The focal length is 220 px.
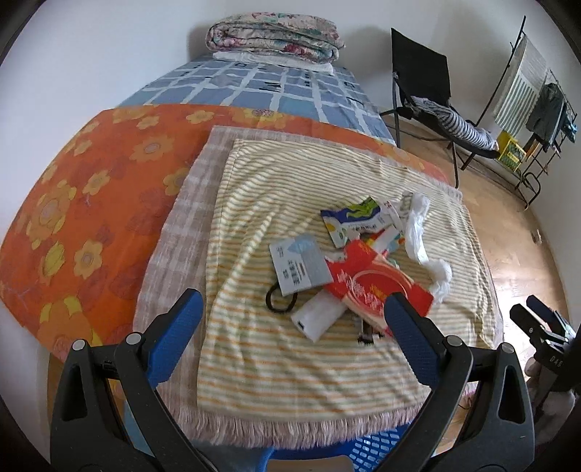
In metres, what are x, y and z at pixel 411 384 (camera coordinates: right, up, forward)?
(0.159, -0.205, 0.211)

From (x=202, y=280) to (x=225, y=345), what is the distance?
81 mm

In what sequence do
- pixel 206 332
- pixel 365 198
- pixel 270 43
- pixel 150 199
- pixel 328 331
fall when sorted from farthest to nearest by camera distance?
pixel 270 43 > pixel 365 198 > pixel 150 199 > pixel 328 331 > pixel 206 332

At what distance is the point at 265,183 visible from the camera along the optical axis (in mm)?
349

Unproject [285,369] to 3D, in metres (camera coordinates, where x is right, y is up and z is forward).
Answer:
(-0.006, -0.151, 0.207)

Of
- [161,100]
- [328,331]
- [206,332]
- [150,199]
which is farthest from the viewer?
[161,100]

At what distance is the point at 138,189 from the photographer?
0.32 metres

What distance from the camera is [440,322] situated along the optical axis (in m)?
0.27

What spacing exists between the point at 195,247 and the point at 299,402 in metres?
0.23

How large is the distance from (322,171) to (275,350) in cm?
30.5

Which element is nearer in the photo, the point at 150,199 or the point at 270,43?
the point at 150,199

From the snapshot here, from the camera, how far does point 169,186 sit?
0.33 metres

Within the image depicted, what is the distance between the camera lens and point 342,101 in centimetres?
75.1

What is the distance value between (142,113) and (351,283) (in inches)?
26.03

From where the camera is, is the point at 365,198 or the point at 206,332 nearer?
the point at 206,332

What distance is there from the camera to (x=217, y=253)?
0.27 metres

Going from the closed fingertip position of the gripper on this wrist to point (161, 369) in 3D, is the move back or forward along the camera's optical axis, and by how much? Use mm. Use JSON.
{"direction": "back", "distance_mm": 69}

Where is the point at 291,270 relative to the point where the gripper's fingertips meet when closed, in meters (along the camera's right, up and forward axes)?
(0.001, -0.012, 0.122)

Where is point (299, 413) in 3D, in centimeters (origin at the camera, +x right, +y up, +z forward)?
(0.8, -19.6, 18.0)

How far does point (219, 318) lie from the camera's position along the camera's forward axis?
0.716 ft

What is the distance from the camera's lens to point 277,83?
2.494 ft

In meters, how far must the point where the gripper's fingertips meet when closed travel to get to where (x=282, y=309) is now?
0.12

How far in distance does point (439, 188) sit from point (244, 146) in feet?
1.60

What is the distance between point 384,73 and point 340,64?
0.35 m

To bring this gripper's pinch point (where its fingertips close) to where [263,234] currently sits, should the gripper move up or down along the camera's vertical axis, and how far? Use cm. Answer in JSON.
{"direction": "up", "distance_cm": 2.9}

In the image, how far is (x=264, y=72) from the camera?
2.778ft

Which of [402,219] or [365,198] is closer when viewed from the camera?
[402,219]
